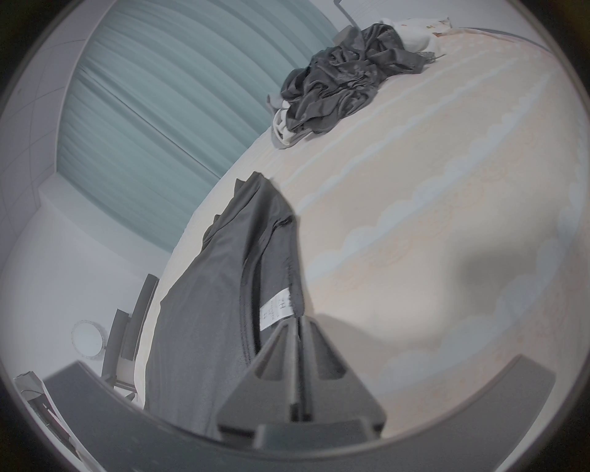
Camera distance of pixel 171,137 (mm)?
The depth is 1103 millimeters.
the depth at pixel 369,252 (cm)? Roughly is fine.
Roughly 9 centimeters.
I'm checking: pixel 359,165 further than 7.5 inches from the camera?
No
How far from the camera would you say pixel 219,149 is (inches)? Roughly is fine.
Roughly 51 inches from the viewpoint.
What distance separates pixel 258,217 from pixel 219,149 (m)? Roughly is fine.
Roughly 1.52 meters in a straight line.
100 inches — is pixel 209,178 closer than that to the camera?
Yes
